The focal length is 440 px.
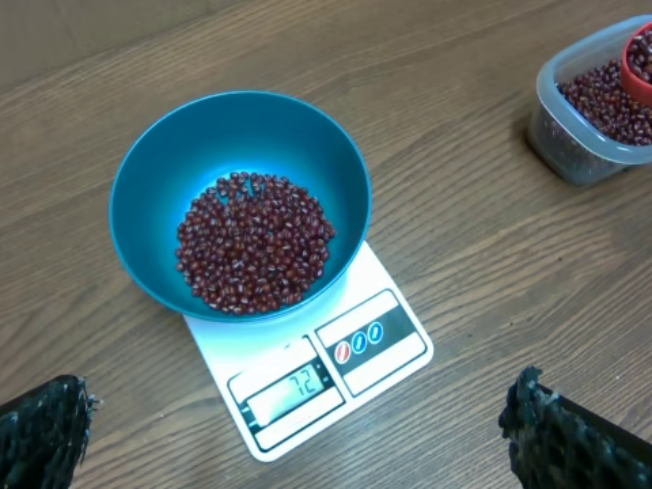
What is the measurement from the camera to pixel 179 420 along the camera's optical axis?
1.040 ft

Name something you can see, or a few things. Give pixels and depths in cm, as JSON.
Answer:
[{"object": "scale", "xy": [382, 340], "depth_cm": 33.0}, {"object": "bowl", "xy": [146, 204], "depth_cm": 30.5}]

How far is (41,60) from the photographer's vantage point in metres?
0.437

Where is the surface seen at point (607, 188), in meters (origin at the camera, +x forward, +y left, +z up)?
(0.415, -0.258, 0.052)

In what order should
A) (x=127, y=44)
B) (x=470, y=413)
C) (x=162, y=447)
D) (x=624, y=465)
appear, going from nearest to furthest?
1. (x=624, y=465)
2. (x=162, y=447)
3. (x=470, y=413)
4. (x=127, y=44)

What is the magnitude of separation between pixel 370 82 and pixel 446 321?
255mm

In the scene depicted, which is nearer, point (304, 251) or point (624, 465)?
point (624, 465)

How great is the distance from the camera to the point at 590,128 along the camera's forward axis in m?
0.350

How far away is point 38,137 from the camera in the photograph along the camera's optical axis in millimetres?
414

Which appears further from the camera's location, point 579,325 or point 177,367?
point 579,325

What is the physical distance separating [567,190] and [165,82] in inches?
16.00

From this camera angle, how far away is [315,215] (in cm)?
34.1

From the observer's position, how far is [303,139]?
1.087 ft

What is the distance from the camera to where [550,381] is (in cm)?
34.1

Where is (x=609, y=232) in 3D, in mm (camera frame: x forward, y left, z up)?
(396, -247, 10)

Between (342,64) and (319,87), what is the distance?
4.0 cm

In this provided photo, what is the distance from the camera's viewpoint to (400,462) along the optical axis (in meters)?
0.314

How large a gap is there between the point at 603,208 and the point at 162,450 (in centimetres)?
41.9
